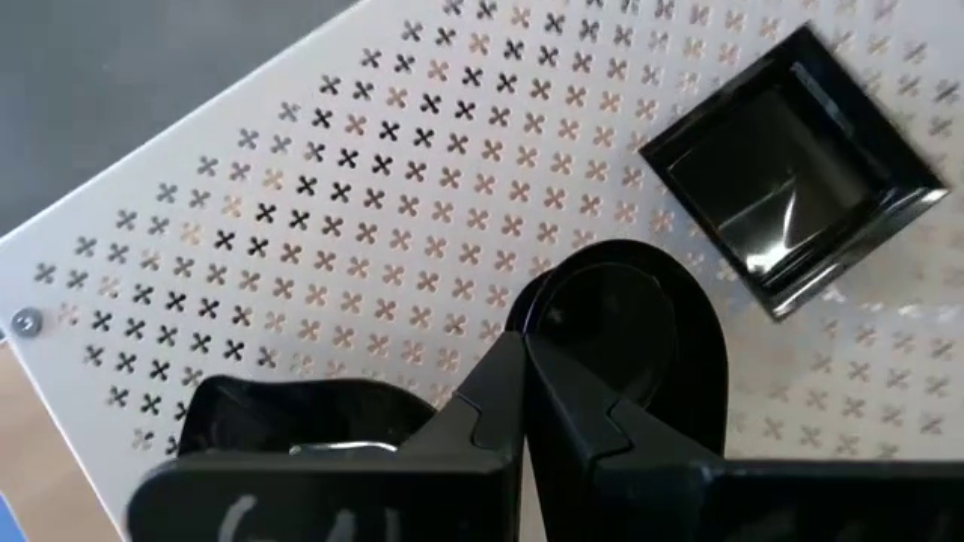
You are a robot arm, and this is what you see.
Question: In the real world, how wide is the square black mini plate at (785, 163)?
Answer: About 0.061 meters across.

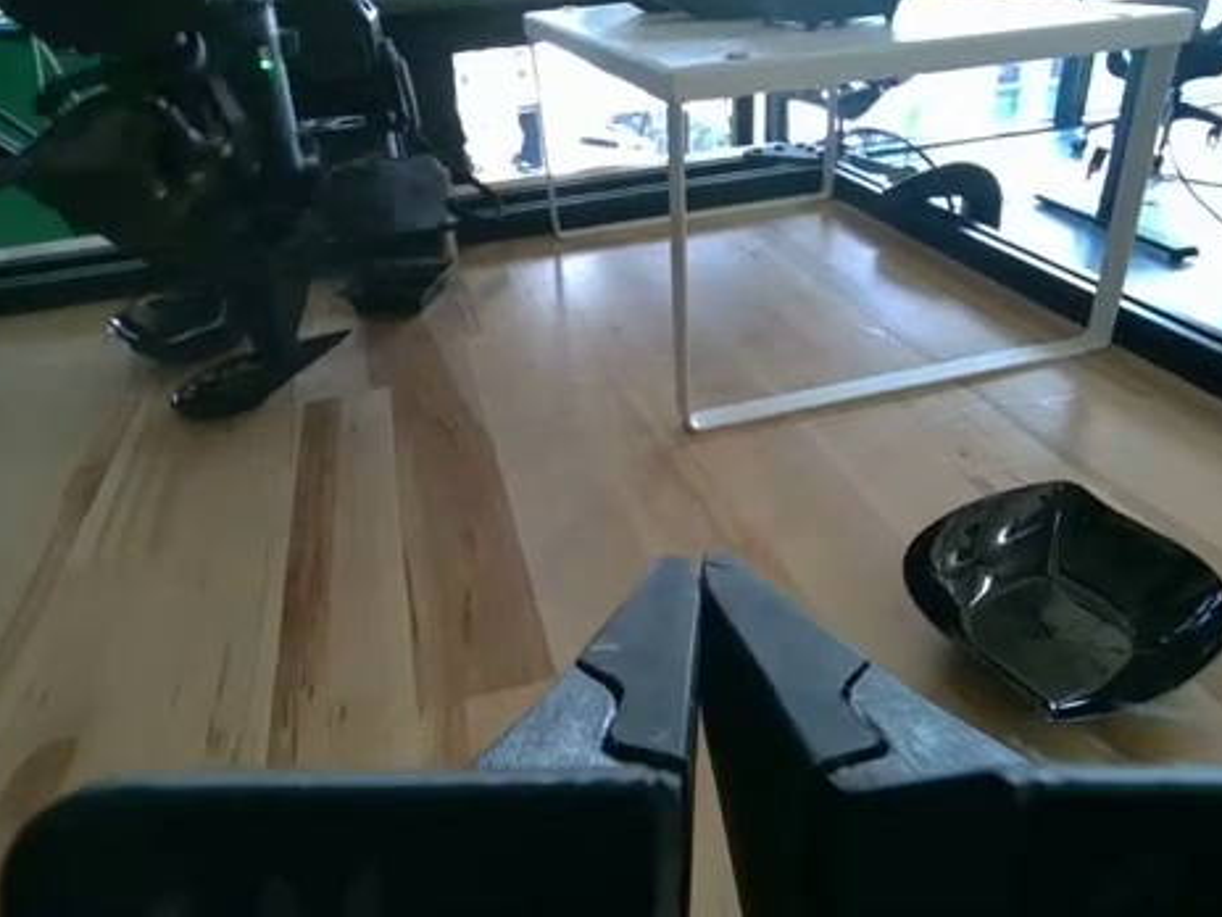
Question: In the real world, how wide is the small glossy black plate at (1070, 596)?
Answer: About 0.077 meters across.

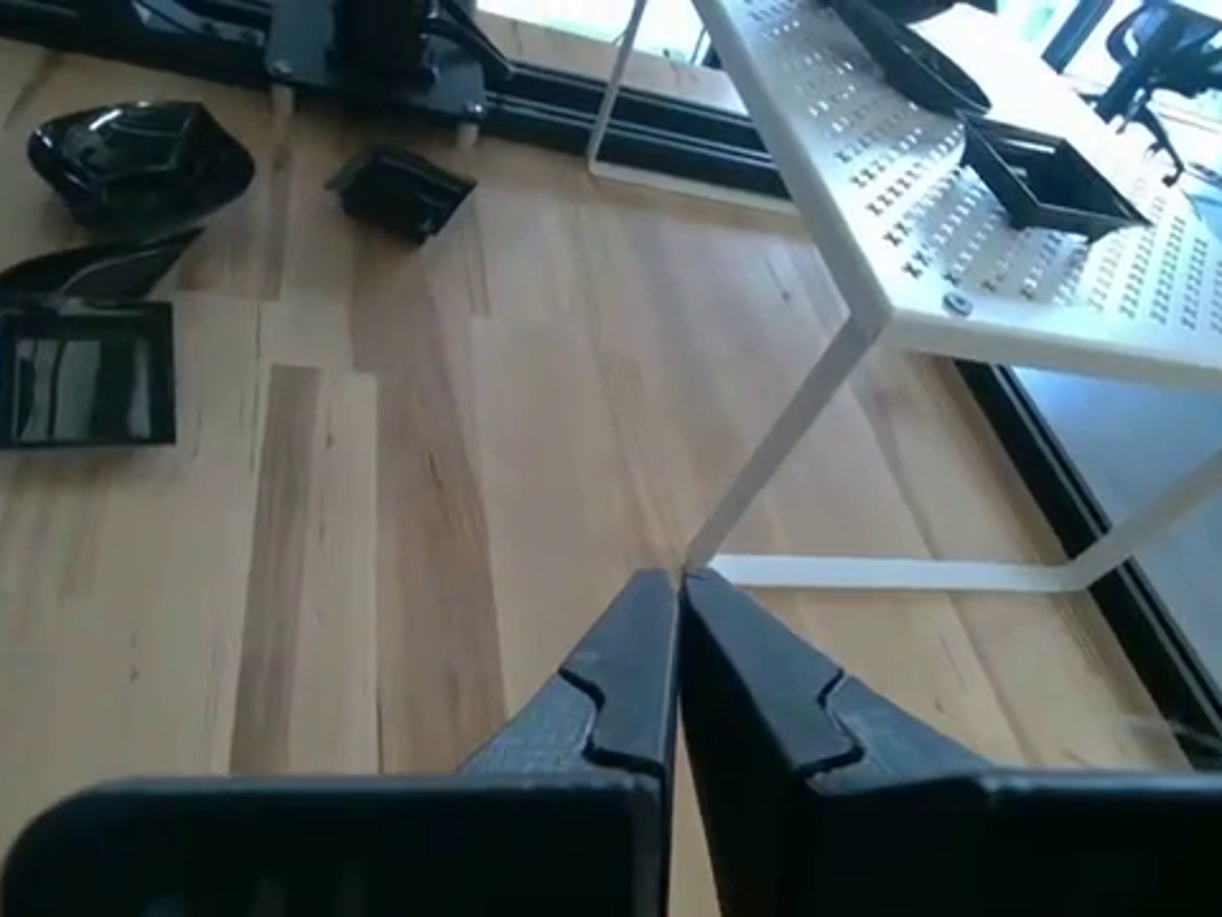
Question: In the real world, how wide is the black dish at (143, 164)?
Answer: About 0.085 meters across.

